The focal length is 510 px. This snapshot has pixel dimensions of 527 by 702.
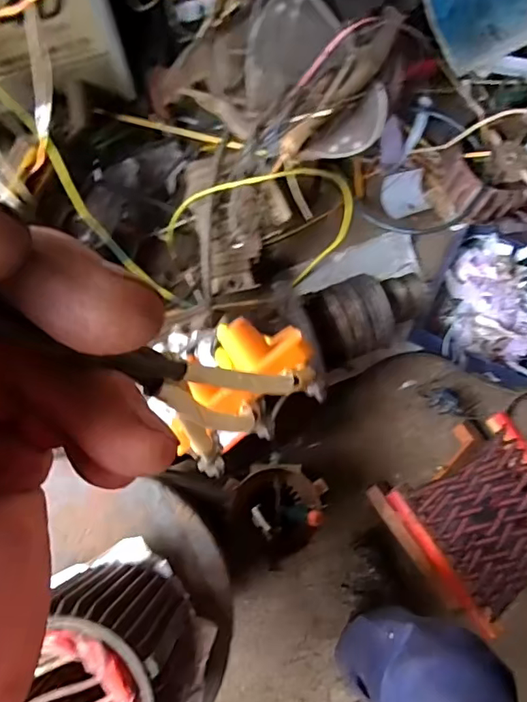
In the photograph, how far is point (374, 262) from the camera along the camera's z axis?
1069 mm

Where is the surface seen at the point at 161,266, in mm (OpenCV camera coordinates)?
(-205, -161, 1054)

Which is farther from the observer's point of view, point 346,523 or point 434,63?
point 434,63

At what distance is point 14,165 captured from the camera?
813 mm

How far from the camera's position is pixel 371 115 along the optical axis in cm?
82.8

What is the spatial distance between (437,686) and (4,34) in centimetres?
108.3

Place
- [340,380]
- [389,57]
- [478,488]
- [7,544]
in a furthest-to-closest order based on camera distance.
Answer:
[340,380] > [389,57] > [478,488] > [7,544]

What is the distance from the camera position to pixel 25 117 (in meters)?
0.808

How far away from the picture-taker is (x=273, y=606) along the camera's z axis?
3.008 ft

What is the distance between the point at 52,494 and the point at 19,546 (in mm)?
537

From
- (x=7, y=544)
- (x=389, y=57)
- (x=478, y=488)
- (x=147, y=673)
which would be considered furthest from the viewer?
(x=389, y=57)

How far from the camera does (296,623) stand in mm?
906

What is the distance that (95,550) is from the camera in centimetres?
61.0

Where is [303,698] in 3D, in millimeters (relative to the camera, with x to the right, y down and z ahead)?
(77, 658, 877)

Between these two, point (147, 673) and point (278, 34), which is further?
point (278, 34)

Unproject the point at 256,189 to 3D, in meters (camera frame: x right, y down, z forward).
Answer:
(-0.010, -0.253, 0.856)

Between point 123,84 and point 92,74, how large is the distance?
0.052 meters

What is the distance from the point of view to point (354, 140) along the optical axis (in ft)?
2.660

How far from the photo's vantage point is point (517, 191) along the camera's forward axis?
0.991 metres

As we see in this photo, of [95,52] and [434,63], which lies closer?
[95,52]

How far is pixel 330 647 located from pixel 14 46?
1164 millimetres

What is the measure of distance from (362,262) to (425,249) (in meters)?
0.129

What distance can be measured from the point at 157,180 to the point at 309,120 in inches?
15.68
